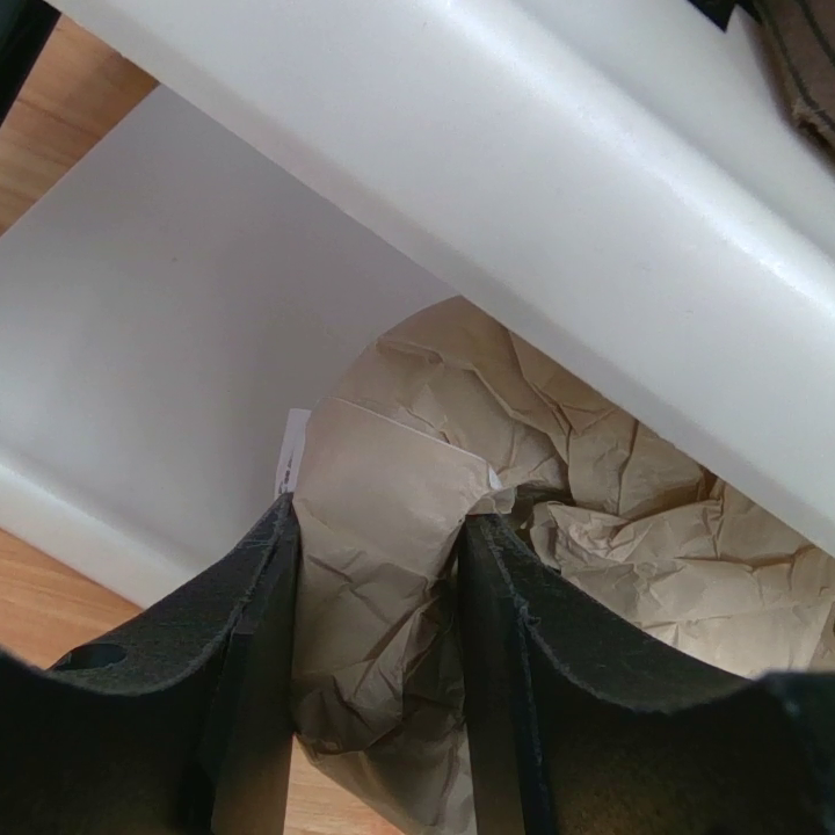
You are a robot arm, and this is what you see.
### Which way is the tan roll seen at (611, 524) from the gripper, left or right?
right

